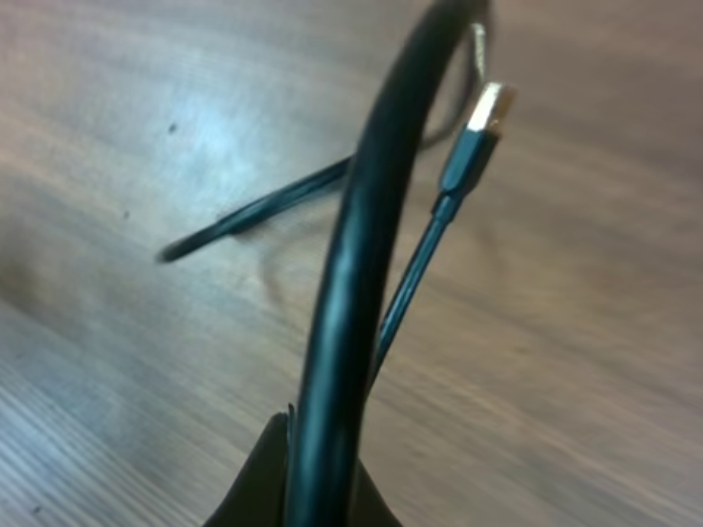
The distance from the camera to the spot at pixel (x=135, y=221) comes out to 11.8 inches.
The vector from the spot at pixel (x=135, y=221) to the spot at pixel (x=76, y=166) has a length of 2.6 inches.
The estimated depth of the spot at pixel (x=131, y=208) from the camera is 11.9 inches.
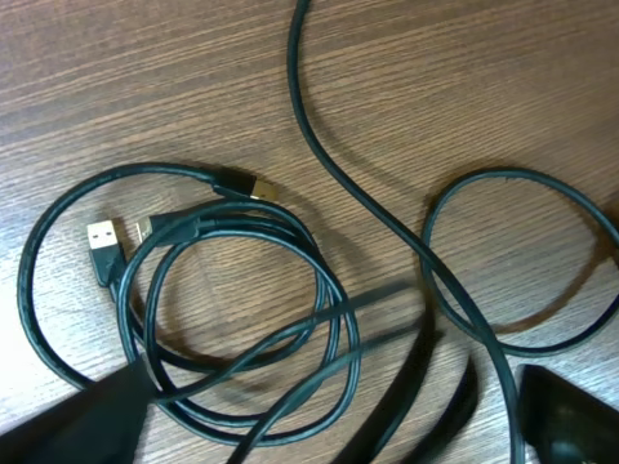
The distance from the camera to the spot at pixel (x=329, y=191) comes out to 8.9 inches.
The vector from the spot at pixel (x=146, y=264) to the spot at pixel (x=342, y=365) has a length of 4.5 inches.
The estimated depth of the spot at pixel (x=342, y=365) from the camera is 8.8 inches.
